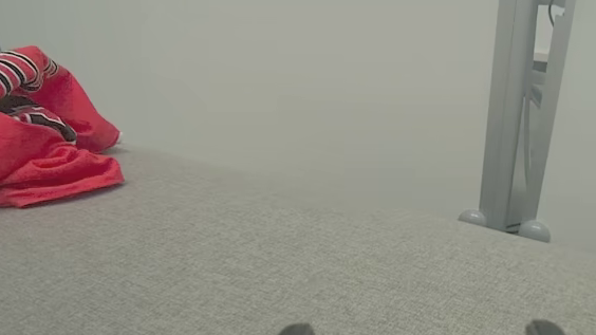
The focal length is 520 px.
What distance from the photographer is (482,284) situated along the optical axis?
0.248m

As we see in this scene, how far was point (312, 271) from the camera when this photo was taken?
0.881ft

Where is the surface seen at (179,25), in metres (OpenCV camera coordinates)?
(-0.159, -0.194, 0.816)

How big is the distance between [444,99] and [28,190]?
41.1 cm

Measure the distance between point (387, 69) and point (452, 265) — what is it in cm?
39.5

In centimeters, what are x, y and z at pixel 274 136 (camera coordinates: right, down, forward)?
(-3.1, -4.1, 78.0)

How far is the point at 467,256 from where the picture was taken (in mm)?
279

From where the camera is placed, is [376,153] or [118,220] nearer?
[118,220]

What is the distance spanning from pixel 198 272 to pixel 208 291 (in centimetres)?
2.2

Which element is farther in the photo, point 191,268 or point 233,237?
point 233,237

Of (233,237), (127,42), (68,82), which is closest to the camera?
(233,237)

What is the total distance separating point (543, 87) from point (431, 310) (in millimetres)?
386

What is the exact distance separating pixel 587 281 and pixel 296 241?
16.2 cm

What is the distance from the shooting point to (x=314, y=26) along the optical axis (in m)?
0.673

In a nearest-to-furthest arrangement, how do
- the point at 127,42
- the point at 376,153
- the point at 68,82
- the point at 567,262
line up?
the point at 567,262, the point at 68,82, the point at 376,153, the point at 127,42

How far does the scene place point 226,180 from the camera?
0.420 m

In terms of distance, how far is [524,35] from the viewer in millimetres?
523

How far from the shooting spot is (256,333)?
0.726 feet

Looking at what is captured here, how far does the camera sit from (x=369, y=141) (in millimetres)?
678

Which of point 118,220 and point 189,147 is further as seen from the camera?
point 189,147

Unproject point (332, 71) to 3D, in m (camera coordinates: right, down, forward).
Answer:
(0.045, -0.118, 0.678)

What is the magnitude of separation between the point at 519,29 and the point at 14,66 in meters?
0.434

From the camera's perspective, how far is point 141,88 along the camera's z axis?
923 millimetres
